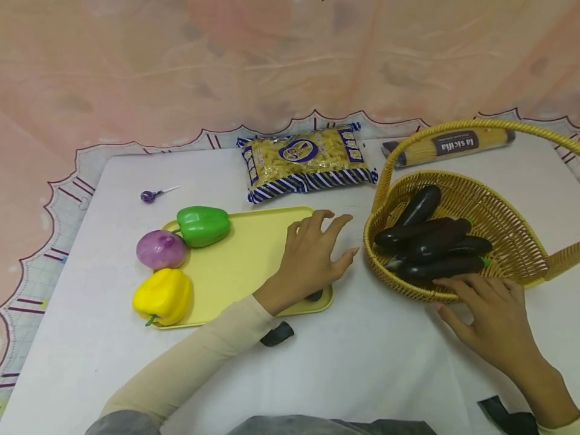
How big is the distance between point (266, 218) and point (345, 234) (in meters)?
0.16

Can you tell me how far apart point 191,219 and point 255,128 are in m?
0.26

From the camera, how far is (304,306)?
1.553 feet

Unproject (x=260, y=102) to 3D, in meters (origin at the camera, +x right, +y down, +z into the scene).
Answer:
(-0.057, -0.245, 0.562)

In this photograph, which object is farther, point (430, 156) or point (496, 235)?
point (430, 156)

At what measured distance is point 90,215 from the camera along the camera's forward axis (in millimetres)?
607

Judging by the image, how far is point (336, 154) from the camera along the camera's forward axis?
0.57m

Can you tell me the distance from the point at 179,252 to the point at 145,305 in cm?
11.0

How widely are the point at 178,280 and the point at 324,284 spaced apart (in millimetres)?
231

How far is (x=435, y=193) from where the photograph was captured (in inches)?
19.93

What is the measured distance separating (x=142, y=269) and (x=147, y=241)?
8.6cm

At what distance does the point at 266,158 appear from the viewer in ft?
1.92

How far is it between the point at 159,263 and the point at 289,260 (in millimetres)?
236

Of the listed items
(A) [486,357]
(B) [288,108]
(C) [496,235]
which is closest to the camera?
(A) [486,357]

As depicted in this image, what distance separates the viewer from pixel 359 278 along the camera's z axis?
1.616 ft

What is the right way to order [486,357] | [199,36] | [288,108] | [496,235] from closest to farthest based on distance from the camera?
[486,357], [199,36], [496,235], [288,108]

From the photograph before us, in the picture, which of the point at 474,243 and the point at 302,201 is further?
the point at 302,201

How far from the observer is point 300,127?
624 millimetres

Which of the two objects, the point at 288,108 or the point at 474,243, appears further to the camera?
the point at 288,108

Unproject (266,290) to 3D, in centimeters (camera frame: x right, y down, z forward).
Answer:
(-3.0, 10.4, 37.6)

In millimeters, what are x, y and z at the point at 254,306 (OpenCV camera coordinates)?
(-44, 123, 361)

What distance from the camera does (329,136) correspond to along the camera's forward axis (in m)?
0.60

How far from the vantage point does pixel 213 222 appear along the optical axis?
1.685 ft
